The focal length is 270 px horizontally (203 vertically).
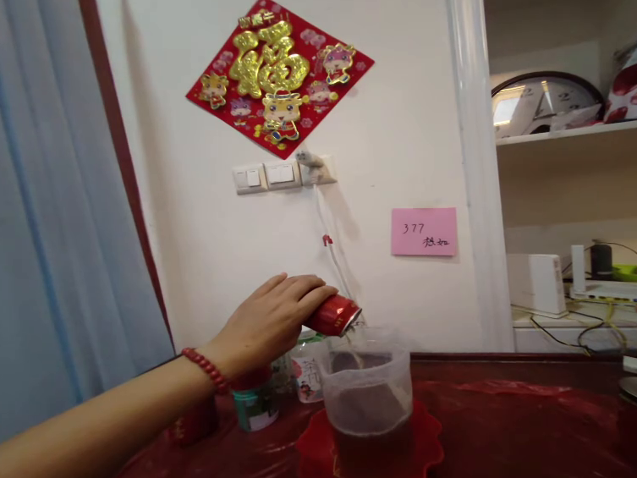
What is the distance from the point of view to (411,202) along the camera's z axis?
1.820 feet

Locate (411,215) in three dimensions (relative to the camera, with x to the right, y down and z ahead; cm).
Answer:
(20.6, -6.9, 55.8)

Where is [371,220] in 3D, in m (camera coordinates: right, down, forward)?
(0.124, -0.057, 0.598)

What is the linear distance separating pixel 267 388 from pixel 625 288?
87.7cm

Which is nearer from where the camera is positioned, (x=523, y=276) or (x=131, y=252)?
(x=523, y=276)

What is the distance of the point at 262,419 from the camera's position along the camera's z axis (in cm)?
46.1

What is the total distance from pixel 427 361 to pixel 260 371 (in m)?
0.341

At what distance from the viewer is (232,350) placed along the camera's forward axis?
273mm

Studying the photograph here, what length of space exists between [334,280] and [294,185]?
308 mm

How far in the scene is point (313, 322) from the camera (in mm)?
342

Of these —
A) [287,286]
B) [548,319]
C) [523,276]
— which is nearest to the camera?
[287,286]

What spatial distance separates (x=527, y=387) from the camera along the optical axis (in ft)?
1.306

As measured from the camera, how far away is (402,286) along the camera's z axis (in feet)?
1.919

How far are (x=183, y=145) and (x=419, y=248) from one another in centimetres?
67.7

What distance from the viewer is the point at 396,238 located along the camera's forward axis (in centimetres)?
57.2

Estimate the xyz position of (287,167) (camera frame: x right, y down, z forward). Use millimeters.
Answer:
(-66, -219, 648)

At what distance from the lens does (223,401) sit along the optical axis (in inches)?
20.14

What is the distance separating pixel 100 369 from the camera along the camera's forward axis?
0.712m

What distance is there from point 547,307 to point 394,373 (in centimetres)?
47.4

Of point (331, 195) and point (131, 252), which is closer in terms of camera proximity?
point (331, 195)

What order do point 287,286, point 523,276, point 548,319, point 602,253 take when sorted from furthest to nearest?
point 602,253, point 523,276, point 548,319, point 287,286

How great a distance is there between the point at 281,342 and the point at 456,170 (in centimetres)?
51.6

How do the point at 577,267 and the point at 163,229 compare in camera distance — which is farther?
the point at 163,229
